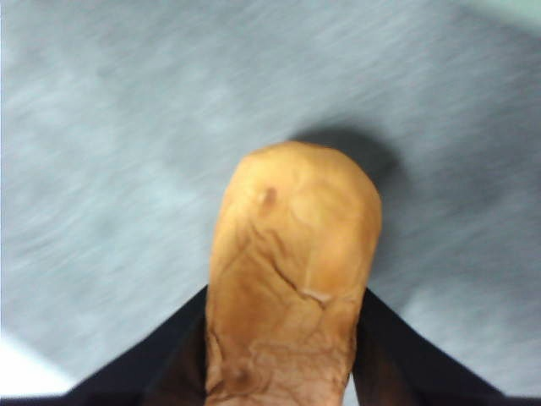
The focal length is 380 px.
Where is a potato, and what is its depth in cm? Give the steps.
Pixel: (292, 271)
Edge pixels: (209, 267), (364, 291)
Size in the image = √((364 − 209)² + (291 − 267)²) = 157 px
True size ≈ 3.9 cm
Distance from the camera = focal length × true size / size in the image = 380 × 3.9 / 157 = 9.4 cm
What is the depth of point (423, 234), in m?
0.129
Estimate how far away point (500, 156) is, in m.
0.120
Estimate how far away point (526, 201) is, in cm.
12.0
